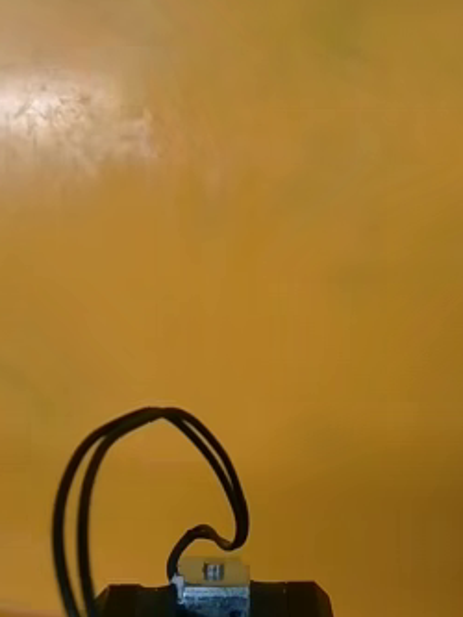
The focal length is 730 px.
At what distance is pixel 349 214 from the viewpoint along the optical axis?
0.207 m

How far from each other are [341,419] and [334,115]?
0.088m

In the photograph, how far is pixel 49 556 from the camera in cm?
22.9

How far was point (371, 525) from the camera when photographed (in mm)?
223

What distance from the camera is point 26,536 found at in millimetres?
228

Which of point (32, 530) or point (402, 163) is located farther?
point (32, 530)

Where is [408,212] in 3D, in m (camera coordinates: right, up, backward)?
(0.050, 0.027, -0.206)

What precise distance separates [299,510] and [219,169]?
4.11 inches

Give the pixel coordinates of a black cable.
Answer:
[69,516]

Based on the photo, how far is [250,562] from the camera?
0.743 feet

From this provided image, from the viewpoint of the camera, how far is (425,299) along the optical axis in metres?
0.210

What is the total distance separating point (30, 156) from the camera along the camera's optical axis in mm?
207

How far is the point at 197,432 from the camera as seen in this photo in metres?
0.220

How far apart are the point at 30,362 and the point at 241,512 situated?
78 millimetres

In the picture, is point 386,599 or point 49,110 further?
point 386,599

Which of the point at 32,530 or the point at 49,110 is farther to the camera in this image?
the point at 32,530

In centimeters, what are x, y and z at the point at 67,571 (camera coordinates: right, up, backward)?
(-5.0, -8.1, -22.8)

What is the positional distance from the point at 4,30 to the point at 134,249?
7.2 cm
